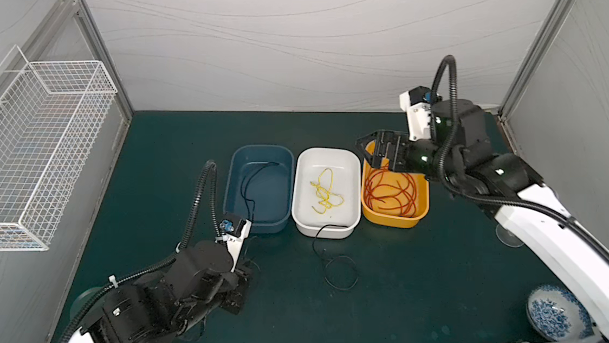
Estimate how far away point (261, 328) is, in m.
0.83
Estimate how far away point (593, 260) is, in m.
0.45
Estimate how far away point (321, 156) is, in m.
1.05
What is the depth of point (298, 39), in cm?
107.8
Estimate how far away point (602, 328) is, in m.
0.44
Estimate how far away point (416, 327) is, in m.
0.84
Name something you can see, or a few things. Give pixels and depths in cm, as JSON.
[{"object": "black cable", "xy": [271, 162], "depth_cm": 110.0}, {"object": "yellow cable", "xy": [323, 187], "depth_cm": 102.3}, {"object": "blue plastic bin", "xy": [272, 167], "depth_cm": 109.8}]
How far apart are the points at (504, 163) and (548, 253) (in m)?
0.12
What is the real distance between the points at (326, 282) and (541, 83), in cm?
82.1
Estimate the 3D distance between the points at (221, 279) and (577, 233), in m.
0.44
